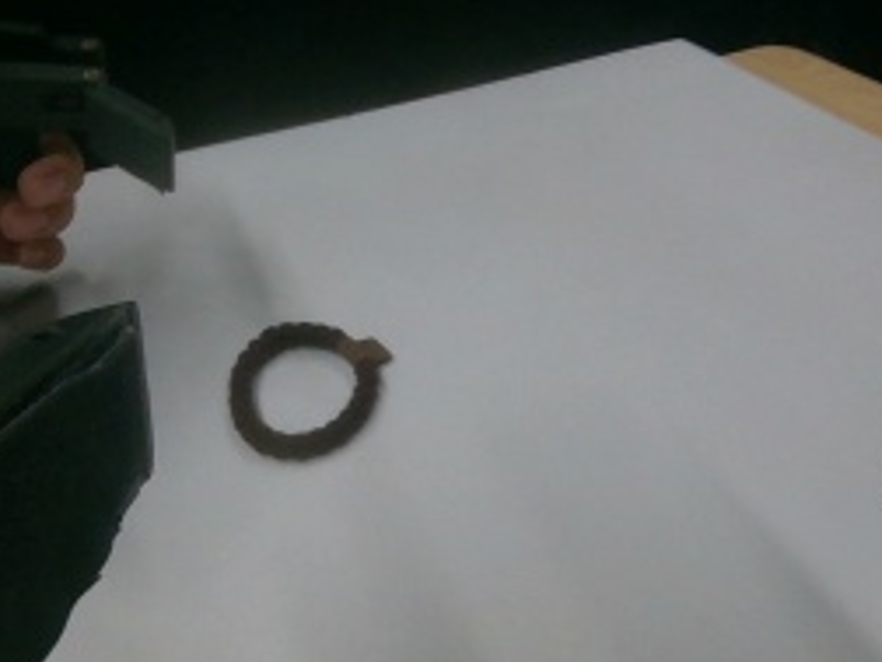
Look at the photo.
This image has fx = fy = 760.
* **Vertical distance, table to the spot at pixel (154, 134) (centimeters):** 10
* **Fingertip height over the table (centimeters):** 13
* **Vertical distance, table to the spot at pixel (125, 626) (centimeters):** 0
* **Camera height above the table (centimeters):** 20
